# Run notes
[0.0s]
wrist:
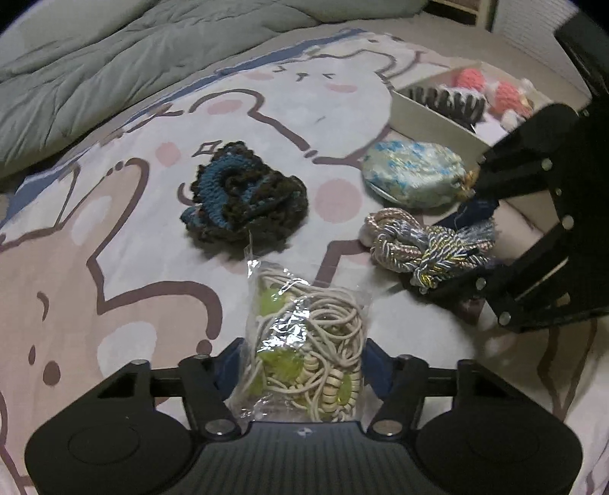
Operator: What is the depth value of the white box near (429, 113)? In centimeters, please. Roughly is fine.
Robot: 23
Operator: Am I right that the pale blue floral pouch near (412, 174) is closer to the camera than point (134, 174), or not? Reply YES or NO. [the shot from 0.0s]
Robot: YES
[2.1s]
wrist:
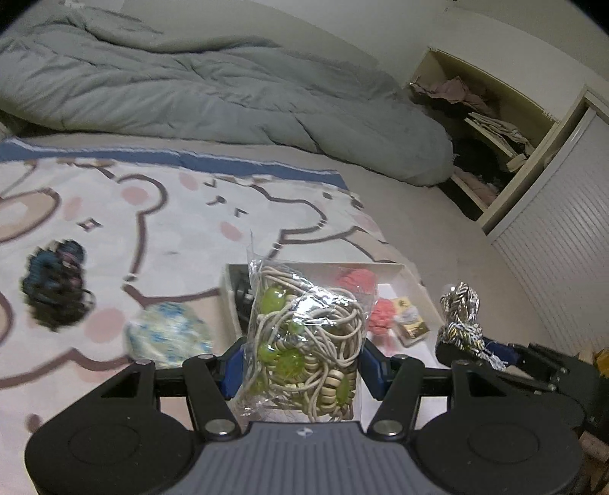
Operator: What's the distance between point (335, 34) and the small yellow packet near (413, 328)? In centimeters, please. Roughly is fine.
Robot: 123
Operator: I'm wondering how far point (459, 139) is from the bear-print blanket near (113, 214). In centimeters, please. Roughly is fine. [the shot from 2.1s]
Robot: 150
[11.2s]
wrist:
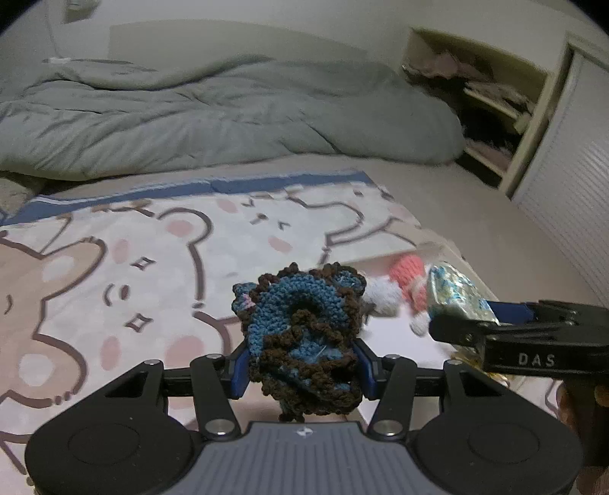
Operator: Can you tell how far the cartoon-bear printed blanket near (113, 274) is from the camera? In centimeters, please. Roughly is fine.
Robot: 33
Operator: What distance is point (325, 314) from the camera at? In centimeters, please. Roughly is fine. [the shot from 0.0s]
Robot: 13
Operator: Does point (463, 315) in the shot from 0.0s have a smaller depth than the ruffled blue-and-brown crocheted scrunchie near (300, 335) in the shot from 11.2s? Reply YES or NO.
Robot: NO
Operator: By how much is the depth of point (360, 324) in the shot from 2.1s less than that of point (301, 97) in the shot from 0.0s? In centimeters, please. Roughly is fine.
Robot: 19
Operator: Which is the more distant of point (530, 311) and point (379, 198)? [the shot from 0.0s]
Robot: point (379, 198)
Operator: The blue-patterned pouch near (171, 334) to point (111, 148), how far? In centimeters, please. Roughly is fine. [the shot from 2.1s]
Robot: 44
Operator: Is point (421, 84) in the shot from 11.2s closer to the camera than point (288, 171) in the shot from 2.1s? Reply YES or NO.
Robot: NO
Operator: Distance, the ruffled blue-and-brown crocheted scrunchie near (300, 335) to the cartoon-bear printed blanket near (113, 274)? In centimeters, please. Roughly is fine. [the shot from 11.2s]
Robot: 34
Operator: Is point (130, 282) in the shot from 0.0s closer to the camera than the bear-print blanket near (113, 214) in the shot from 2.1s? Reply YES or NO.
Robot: YES
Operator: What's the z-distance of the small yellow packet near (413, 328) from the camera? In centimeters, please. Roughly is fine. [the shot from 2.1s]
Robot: 40
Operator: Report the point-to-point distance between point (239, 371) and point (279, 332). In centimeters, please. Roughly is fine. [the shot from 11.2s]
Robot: 3
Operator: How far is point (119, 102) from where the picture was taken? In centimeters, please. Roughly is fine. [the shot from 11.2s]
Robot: 54
